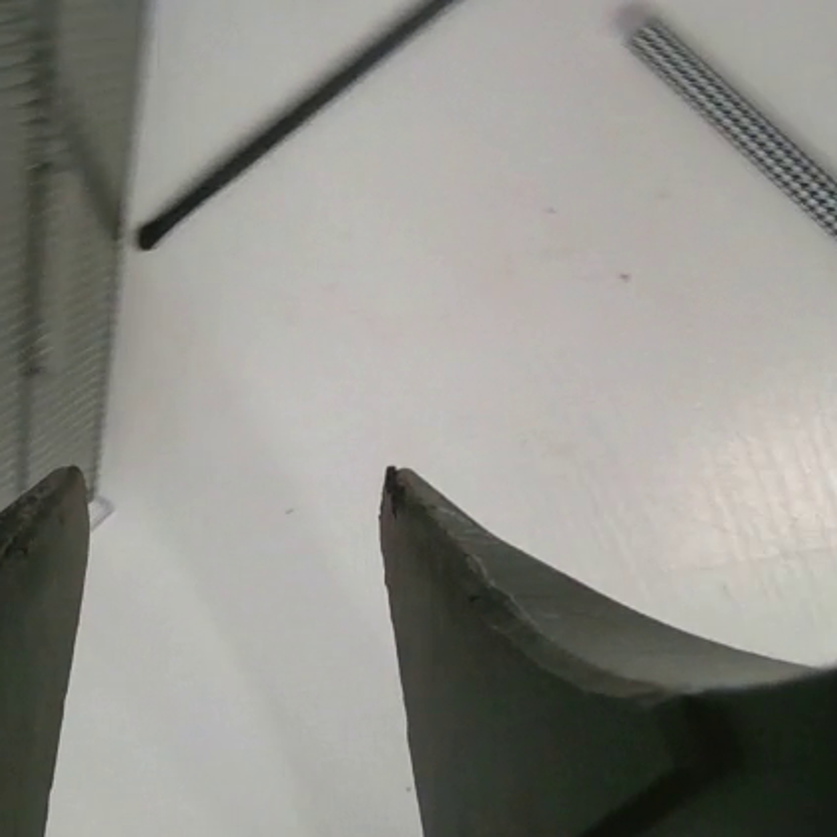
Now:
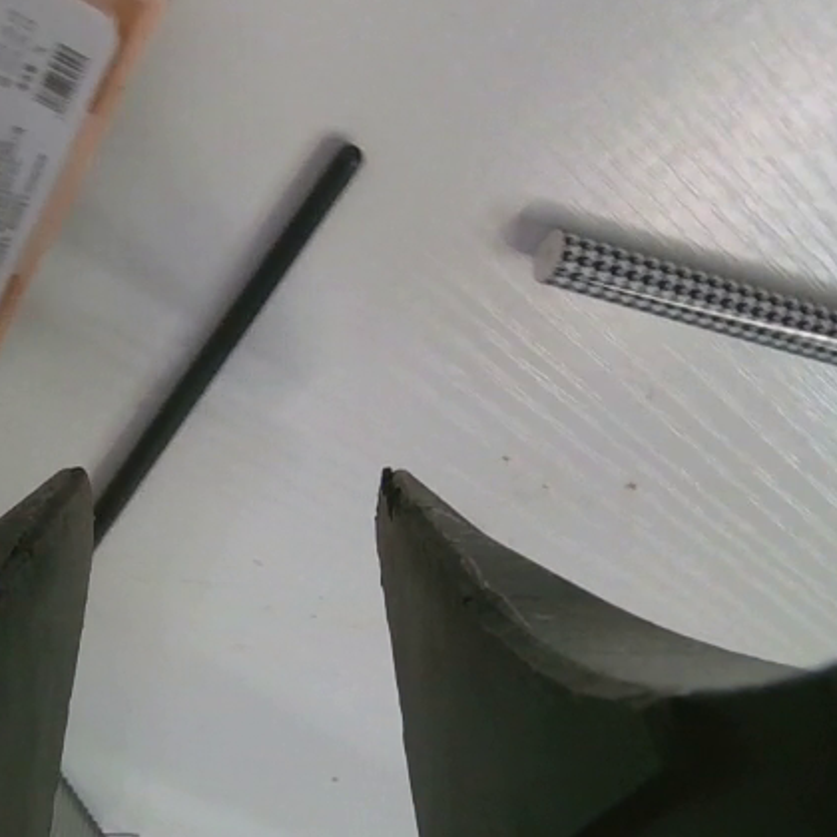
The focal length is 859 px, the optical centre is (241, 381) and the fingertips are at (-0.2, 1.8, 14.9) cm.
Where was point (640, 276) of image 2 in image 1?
[692, 77]
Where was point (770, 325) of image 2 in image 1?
[767, 158]
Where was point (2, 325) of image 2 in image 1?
out of view
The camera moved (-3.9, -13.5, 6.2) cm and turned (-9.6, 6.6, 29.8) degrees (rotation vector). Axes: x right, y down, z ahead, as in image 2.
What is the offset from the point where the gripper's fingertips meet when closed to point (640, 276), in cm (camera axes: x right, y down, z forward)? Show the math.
In image 1: (692, 77)
Lens distortion: small
Without the rotation = (692, 77) rotated by (9.6, -6.6, -29.8) degrees = (358, -250)
Shift in y = -250 - 276 = -526 px
Pixels from centre = -250 - 381 = -631 px
Depth = (focal length * move down - pixels from centre * move ahead) / shift = (859 * (-13.5) - (-631) * 6.2) / (-526) = (-11596.5 - (-3912.2)) / (-526) = -7684.3 / (-526) = 14.6 cm
Right of the camera = (x - centre x) * depth / focal length = (640 - 241) * 14.6 / 859 = 6.8 cm
Down from the camera = (y - centre y) * depth / focal length = (276 - 381) * 14.6 / 859 = -1.8 cm
Offset = (right, down, depth) - fingertips = (6.8, -1.8, 14.6) - (-0.2, 1.8, 14.9) = (7.0, -3.6, -0.3) cm
Between the fingers? no
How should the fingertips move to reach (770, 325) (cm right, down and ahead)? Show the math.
In image 1: (767, 158)
Lens distortion: small
Without the rotation = (767, 158) rotated by (9.6, -6.6, -29.8) degrees = (462, -202)
Shift in y = -202 - 325 = -527 px
Pixels from centre = -202 - 381 = -583 px
Depth = (focal length * move down - pixels from centre * move ahead) / shift = (859 * (-13.5) - (-583) * 6.2) / (-527) = (-11596.5 - (-3614.6)) / (-527) = -7981.9 / (-527) = 15.1 cm
Right of the camera = (x - centre x) * depth / focal length = (770 - 241) * 15.1 / 859 = 9.3 cm
Down from the camera = (y - centre y) * depth / focal length = (325 - 381) * 15.1 / 859 = -1.0 cm
Offset = (right, down, depth) - fingertips = (9.3, -1.0, 15.1) - (-0.2, 1.8, 14.9) = (9.5, -2.8, 0.2) cm
Between the fingers? no
